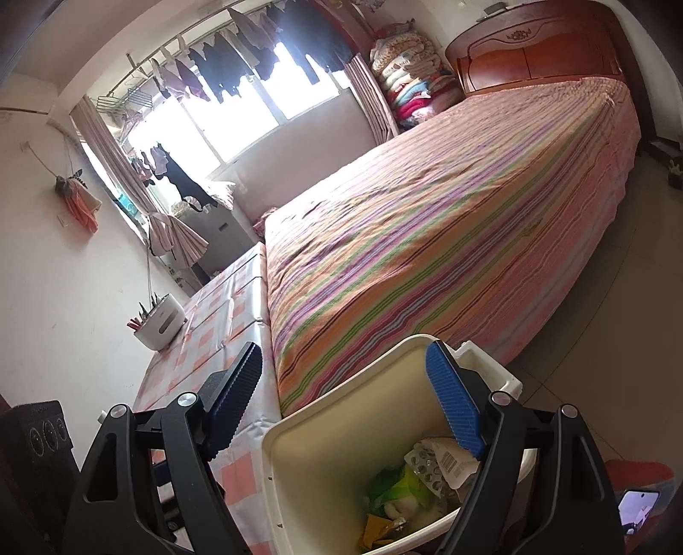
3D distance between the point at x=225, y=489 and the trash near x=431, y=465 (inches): 10
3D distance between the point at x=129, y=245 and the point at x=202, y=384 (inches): 57
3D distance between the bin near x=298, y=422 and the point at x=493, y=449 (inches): 9
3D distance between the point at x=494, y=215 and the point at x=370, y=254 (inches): 9
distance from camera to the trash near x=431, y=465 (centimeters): 25
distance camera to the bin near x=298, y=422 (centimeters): 24
